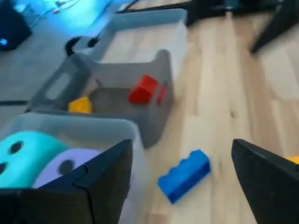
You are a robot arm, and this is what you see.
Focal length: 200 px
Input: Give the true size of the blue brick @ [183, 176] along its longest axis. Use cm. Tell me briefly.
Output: 6.4 cm end to end.
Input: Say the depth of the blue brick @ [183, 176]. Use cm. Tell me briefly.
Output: Depth: 22.5 cm.
